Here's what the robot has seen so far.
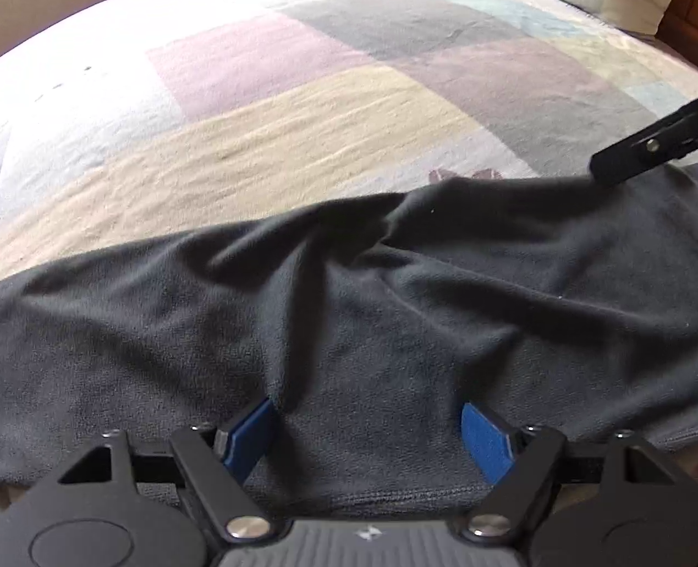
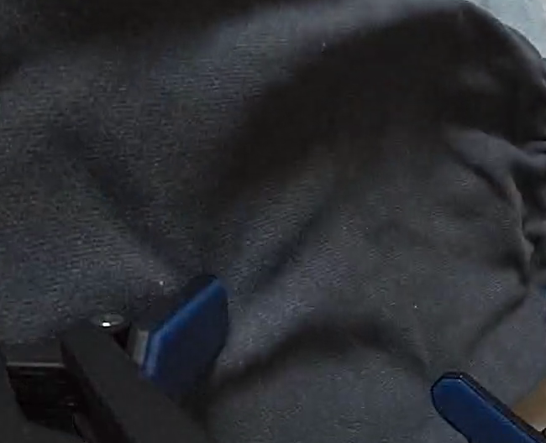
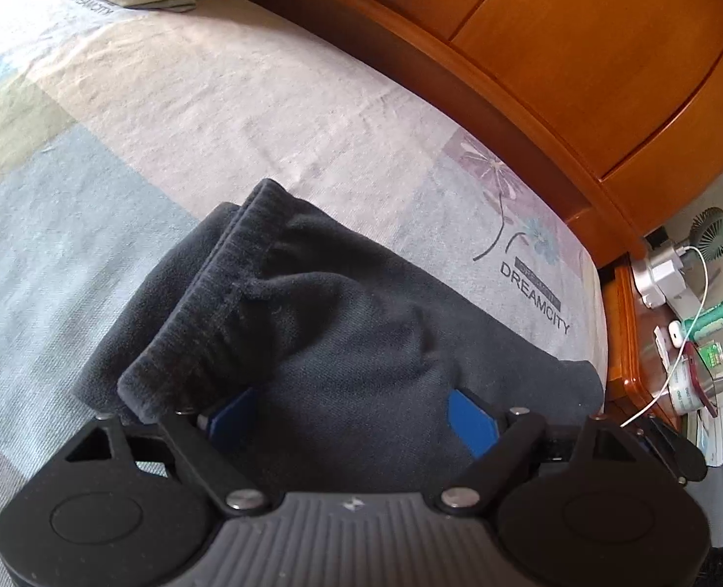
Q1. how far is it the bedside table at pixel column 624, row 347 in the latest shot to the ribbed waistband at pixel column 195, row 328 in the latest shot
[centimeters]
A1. 47.5 cm.

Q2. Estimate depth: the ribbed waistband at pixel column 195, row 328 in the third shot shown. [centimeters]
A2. 13.6 cm.

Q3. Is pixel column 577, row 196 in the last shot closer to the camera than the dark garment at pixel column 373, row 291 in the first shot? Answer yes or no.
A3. No.

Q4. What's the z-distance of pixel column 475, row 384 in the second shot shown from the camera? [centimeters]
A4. 21.6 cm.

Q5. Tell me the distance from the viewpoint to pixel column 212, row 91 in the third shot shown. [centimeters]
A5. 24.5 cm.

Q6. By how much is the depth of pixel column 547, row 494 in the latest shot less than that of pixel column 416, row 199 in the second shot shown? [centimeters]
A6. 17.0 cm.

